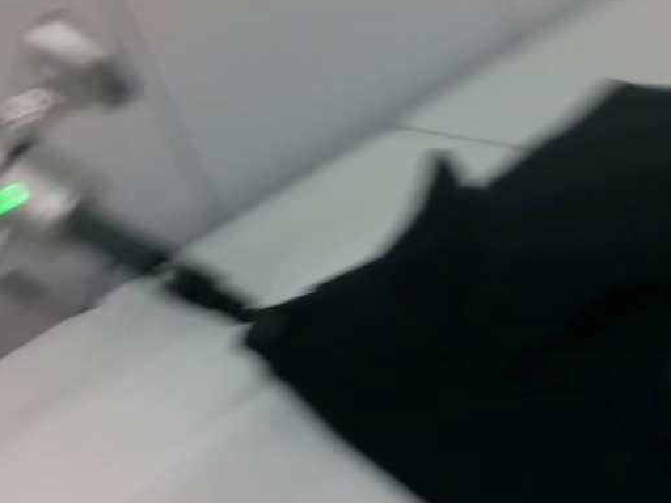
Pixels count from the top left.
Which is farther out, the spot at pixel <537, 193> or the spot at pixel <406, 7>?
The spot at pixel <406, 7> is the more distant one.

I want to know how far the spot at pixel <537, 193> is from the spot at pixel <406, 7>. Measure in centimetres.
Somewhere around 35.6 centimeters.

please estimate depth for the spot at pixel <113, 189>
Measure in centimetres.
It's roughly 78.5 centimeters from the lens.

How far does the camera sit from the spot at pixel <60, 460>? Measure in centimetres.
About 54.5 centimeters.

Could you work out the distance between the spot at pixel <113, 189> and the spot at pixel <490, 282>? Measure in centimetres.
Around 42.7 centimeters, point to point.

